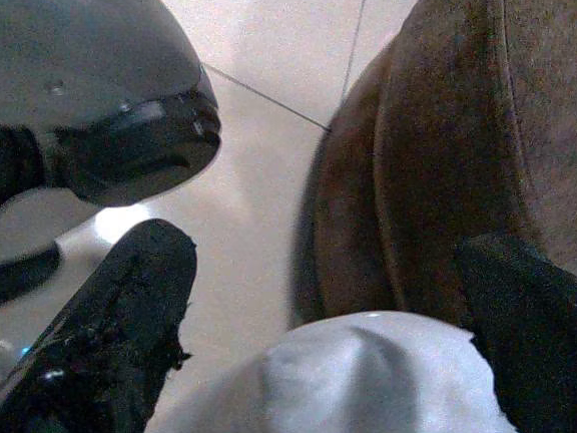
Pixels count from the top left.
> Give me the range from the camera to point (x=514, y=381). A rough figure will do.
3 inches
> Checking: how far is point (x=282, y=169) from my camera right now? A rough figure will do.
22 inches
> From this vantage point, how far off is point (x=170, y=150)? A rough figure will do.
7 inches
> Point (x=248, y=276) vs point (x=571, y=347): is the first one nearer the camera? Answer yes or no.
No
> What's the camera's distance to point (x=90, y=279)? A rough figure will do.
3 inches
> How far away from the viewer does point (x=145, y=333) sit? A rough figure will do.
3 inches
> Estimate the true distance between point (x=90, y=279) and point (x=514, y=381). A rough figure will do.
3 inches
